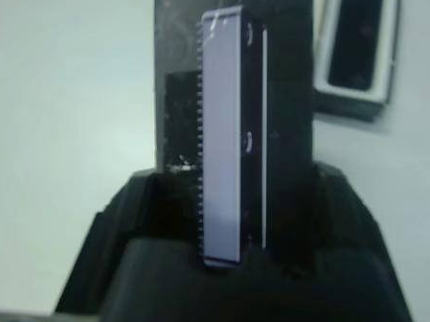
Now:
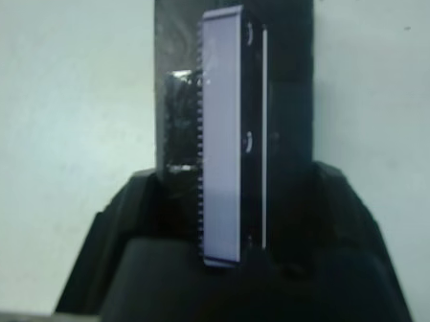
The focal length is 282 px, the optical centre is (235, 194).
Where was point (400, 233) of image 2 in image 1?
out of view
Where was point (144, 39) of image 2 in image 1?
hidden
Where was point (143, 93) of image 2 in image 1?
hidden
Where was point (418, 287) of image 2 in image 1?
out of view
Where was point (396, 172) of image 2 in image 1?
out of view
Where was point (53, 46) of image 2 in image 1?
hidden
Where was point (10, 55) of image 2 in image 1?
hidden
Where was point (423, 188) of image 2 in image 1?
out of view
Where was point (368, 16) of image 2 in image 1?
out of view
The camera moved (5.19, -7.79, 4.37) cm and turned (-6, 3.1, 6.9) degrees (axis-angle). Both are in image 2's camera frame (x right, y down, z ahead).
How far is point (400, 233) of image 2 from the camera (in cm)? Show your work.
Same point in image 1: out of view, so can't triangulate
Depth by eye ≈ 14.4 cm
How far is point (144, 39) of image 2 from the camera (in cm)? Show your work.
Same point in image 1: hidden, so can't triangulate
Depth by eye ≈ 16.1 cm
